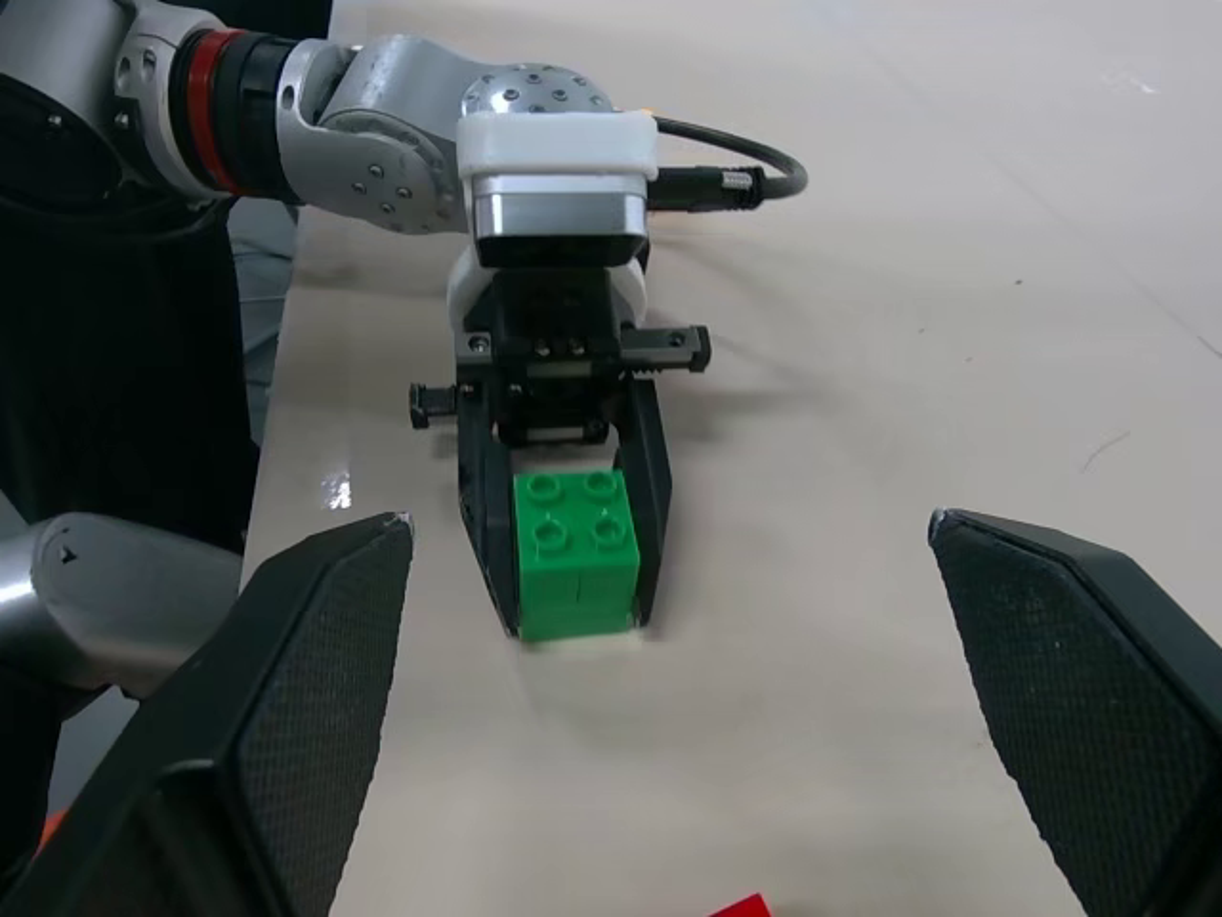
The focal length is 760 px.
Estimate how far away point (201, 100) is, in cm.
24.9
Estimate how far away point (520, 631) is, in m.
0.205
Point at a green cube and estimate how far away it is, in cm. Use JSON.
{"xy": [579, 558], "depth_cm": 18.6}
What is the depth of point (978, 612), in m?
0.090
